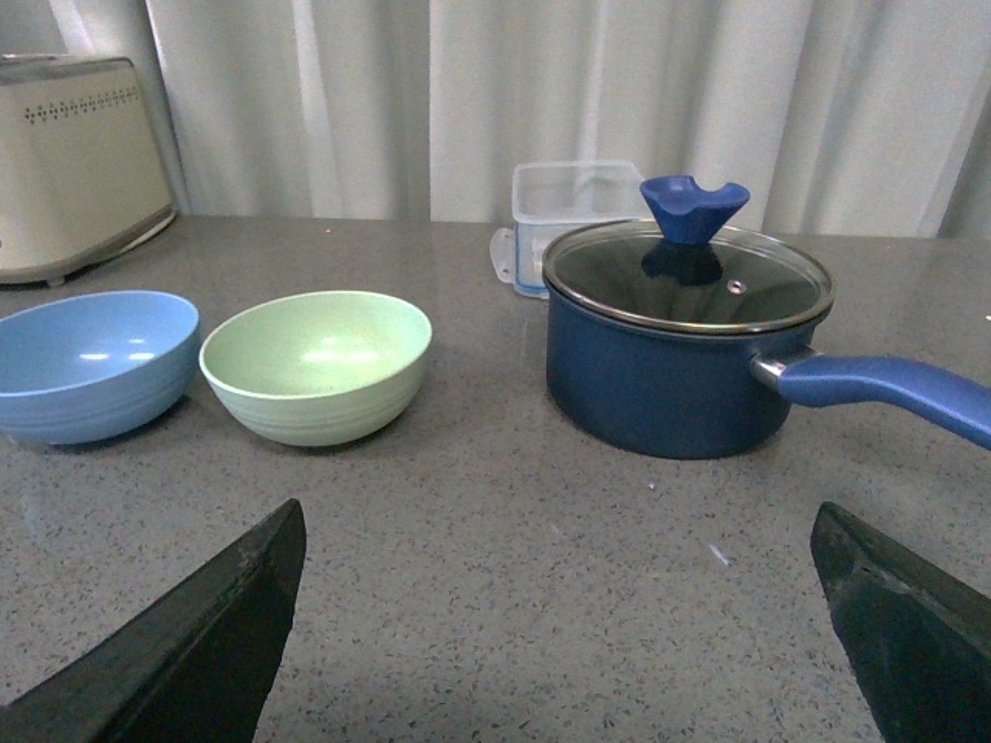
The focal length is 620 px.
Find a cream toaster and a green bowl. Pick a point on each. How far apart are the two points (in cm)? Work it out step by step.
Cream toaster: at (84, 186), depth ~ 58.8 cm
Green bowl: at (315, 370), depth ~ 41.7 cm
Offset across the image ~ 32.8 cm
Depth offset = 58.8 - 41.7 = 17.1 cm
Straight-line distance = sqrt(offset across the image**2 + depth offset**2) = sqrt(32.8**2 + 17.1**2) = 37.0 cm
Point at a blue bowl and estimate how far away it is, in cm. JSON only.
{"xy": [95, 364], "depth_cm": 41.6}
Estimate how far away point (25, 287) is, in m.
0.580
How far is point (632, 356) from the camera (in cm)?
32.5
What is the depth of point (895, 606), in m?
0.081
